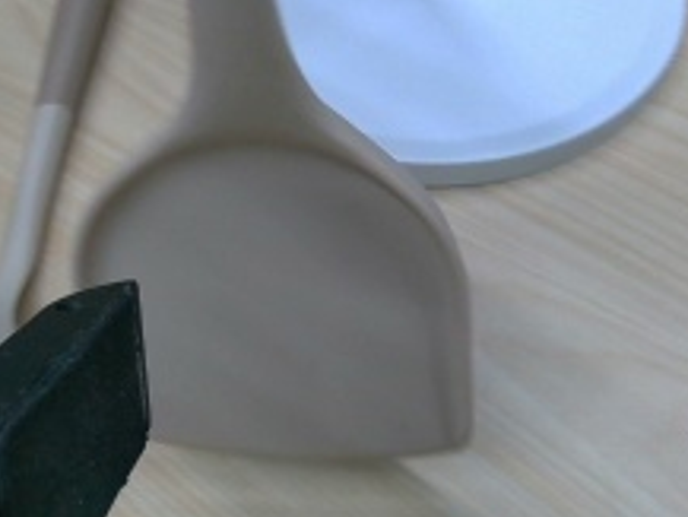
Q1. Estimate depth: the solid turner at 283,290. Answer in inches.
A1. 6.5 inches

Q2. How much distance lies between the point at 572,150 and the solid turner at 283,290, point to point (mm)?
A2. 137 millimetres

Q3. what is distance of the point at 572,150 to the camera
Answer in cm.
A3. 24.9 centimetres

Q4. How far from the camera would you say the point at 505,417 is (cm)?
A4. 20.5 centimetres

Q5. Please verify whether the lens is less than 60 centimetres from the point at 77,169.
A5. yes

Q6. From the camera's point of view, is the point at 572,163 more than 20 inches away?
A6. no

